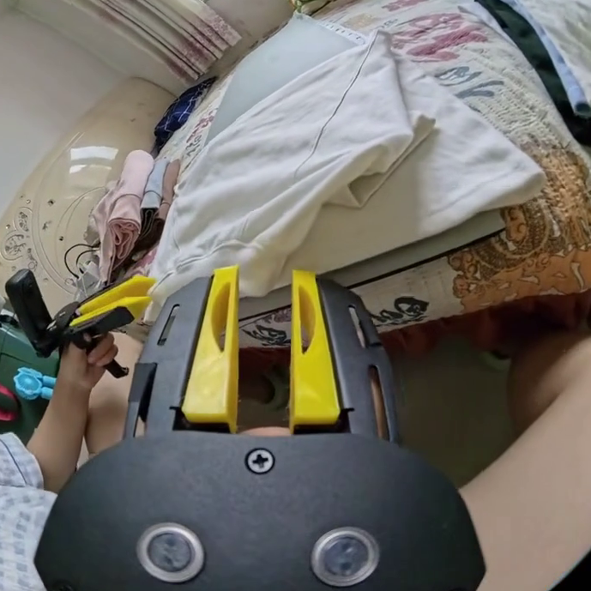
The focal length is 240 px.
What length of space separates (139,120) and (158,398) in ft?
7.405

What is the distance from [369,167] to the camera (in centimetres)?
18.5

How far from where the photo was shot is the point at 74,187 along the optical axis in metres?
0.970

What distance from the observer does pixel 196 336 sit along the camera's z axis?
7.9 centimetres

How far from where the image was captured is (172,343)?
7.5cm

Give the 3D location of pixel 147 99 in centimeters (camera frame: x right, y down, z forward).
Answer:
(-125.2, -172.6, 141.7)

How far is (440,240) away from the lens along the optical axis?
0.161 m

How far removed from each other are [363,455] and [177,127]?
186.0 centimetres

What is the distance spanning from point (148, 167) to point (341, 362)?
89.0 centimetres

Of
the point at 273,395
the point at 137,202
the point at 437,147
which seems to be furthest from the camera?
the point at 273,395

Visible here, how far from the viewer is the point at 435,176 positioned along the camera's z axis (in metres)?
0.168

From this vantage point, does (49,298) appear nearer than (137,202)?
No

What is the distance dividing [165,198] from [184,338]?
2.289 ft

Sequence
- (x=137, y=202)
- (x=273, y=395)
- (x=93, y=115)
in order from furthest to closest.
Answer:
1. (x=93, y=115)
2. (x=273, y=395)
3. (x=137, y=202)

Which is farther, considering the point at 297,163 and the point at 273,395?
the point at 273,395

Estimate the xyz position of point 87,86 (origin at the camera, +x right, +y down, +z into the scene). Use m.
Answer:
(-1.677, -1.735, 1.017)

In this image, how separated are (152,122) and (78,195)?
0.950 m

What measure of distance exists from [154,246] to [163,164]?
1.304 feet

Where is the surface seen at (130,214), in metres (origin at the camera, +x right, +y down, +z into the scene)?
(-0.432, -0.212, 0.519)

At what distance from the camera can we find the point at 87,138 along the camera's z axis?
1.038 meters

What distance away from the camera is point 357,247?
0.638 feet

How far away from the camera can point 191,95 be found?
1337 millimetres

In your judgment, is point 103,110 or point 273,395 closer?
point 273,395
